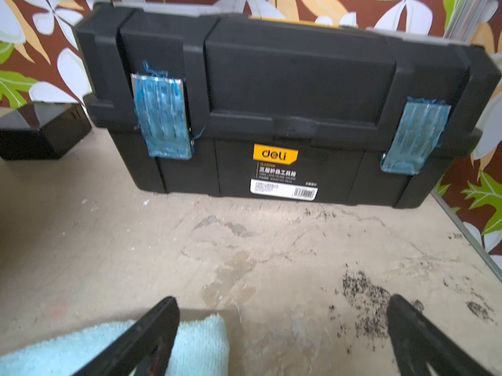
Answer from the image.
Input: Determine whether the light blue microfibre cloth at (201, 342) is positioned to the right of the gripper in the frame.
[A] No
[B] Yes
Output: [A]
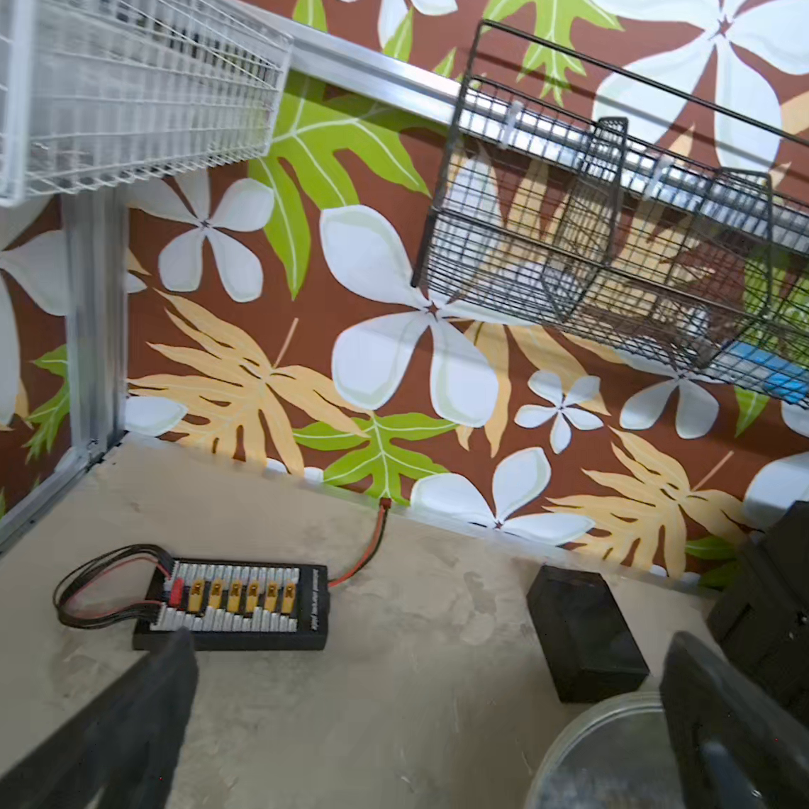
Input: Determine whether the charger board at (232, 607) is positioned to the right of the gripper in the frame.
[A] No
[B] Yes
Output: [A]
